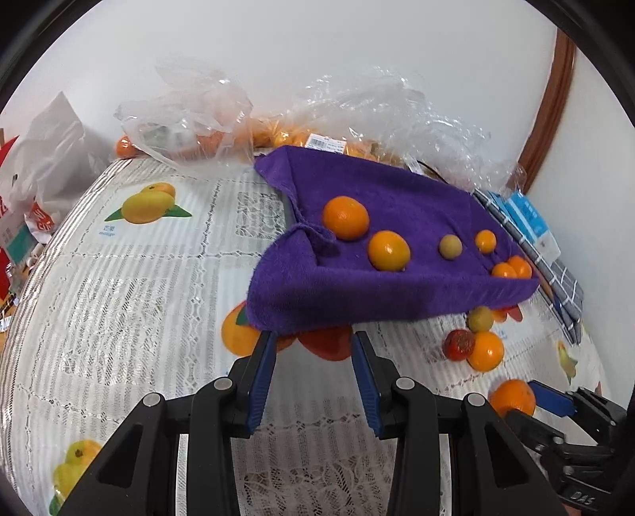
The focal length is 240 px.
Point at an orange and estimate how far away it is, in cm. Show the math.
Position in the image: (345, 215)
Opposite edges: (328, 201), (364, 234)
Size in pixels = √((364 - 328)² + (234 - 201)²) = 49 px
Physical size ≈ 4.1 cm
Distance = focal length · physical size / size in pixels = 240 · 4.1 / 49 = 20.1 cm
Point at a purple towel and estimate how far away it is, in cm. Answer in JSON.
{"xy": [312, 280], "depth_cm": 13.0}
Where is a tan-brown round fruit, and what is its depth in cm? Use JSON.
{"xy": [451, 248], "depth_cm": 22.3}
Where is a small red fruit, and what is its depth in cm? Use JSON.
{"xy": [459, 341], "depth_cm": 14.6}
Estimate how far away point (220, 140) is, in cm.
21.8
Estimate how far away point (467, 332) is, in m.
0.150
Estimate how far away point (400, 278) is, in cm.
14.6
